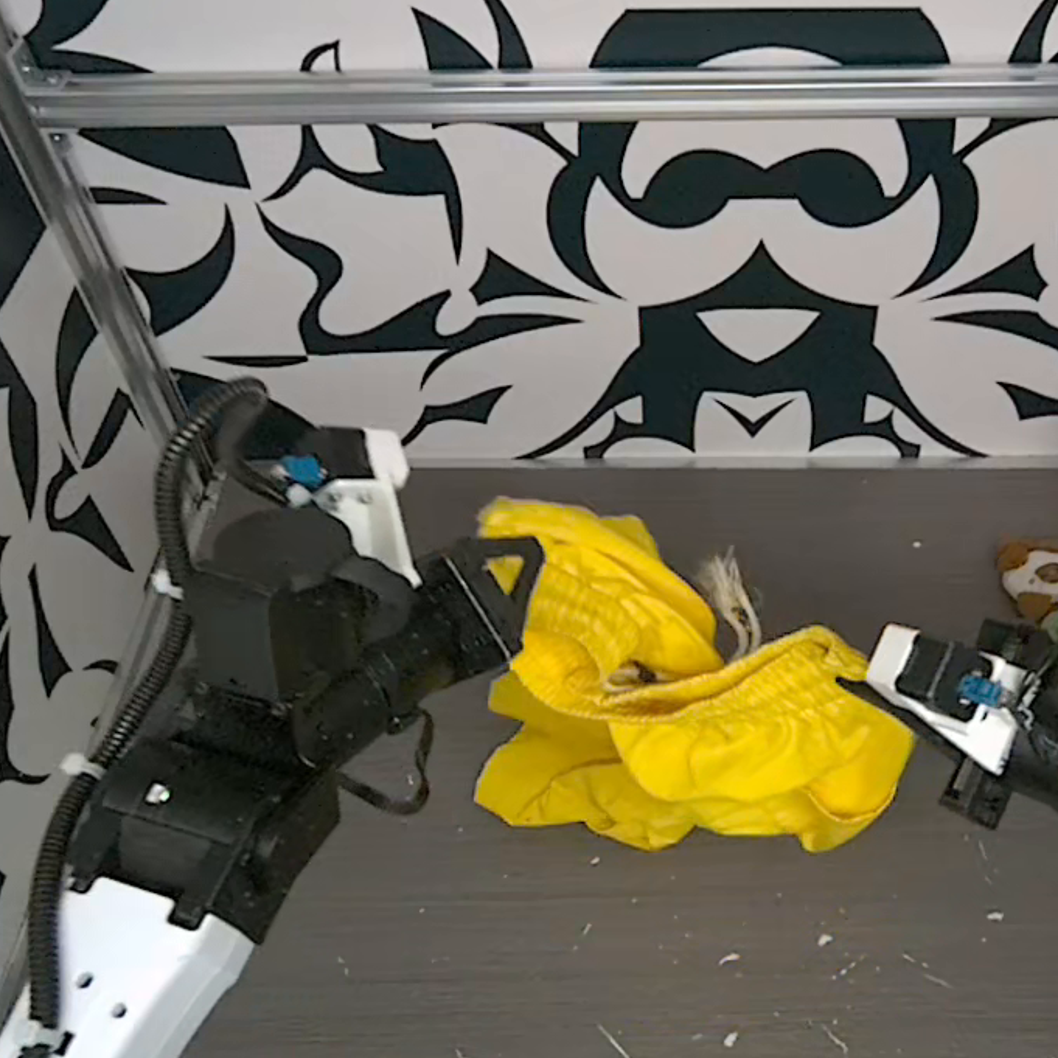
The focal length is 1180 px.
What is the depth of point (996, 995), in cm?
89.0
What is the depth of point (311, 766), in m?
0.504
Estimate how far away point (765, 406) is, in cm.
123.5
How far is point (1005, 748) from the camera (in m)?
0.581
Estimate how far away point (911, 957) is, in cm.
90.8
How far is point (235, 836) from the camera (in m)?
0.463
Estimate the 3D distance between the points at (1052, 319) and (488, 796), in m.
0.711
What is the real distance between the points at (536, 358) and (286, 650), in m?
0.745
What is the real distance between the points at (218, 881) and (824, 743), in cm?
35.7
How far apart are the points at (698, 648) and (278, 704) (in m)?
0.317
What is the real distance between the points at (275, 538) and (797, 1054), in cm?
57.0
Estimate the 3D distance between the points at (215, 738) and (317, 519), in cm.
10.5
